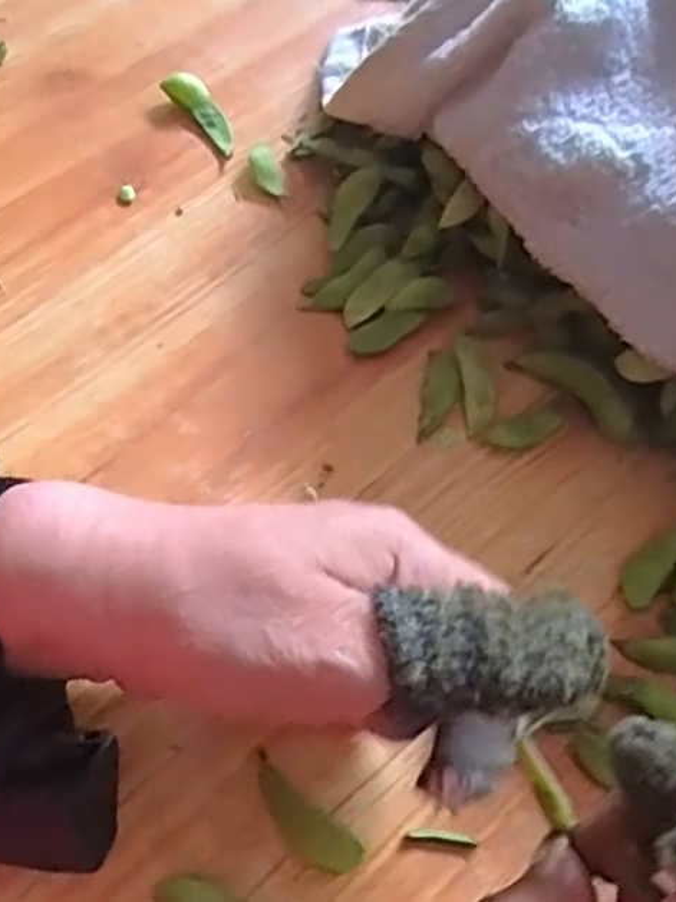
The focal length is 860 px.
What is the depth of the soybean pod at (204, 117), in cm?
37.7
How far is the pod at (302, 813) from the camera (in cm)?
25.4
